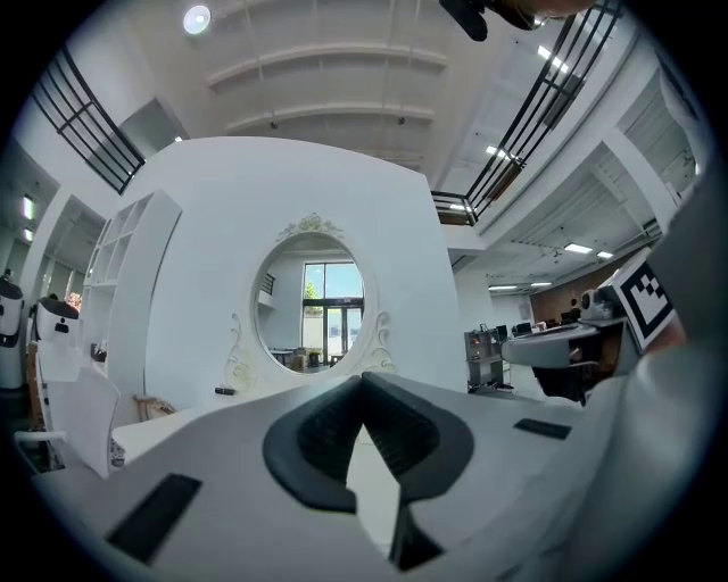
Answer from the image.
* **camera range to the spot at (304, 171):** 891 mm.
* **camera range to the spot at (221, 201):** 800 mm.
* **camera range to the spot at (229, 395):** 481 mm.
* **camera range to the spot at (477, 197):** 2822 mm.
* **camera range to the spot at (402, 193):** 877 mm.
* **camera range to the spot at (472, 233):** 2639 mm.
